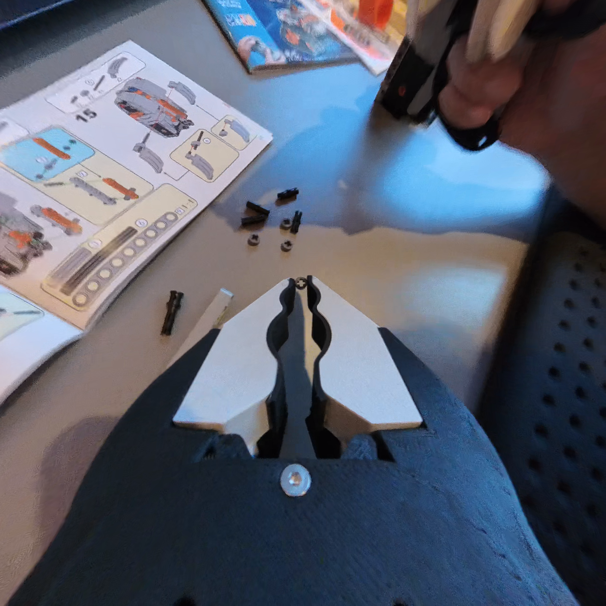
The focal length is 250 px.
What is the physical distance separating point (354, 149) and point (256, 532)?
250 millimetres

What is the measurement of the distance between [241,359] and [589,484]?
228 millimetres

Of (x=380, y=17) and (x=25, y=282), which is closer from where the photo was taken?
(x=380, y=17)

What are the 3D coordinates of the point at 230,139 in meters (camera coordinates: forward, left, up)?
(0.186, 0.053, 0.119)

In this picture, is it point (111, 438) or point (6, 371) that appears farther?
point (6, 371)

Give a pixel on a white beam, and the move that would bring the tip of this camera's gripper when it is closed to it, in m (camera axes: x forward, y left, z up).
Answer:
[213, 311], offset (-0.010, 0.050, -0.019)

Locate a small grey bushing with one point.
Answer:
[300,283]

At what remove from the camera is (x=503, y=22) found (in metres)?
0.09

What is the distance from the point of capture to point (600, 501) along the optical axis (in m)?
0.15

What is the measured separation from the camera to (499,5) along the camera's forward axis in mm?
88

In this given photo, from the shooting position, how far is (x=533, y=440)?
0.510 ft

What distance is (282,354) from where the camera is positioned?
6.03 inches

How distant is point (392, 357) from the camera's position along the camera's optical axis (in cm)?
8.3

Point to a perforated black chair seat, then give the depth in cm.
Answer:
(564, 377), 17.6 cm

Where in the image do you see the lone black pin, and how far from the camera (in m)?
(172, 311), 0.139 m

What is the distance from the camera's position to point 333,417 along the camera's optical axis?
7.0 centimetres

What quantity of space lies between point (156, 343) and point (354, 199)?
0.566 ft

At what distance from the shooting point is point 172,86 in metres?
0.19

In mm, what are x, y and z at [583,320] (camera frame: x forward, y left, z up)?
(197, -218, -14)

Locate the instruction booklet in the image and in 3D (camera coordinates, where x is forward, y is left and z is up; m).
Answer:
(98, 183), at (0.149, 0.120, 0.070)

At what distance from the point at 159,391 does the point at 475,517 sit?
0.259ft

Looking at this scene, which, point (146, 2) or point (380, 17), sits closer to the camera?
point (380, 17)

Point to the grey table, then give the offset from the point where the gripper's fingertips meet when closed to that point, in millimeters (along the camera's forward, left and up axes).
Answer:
(377, 269), offset (36, -56, 11)
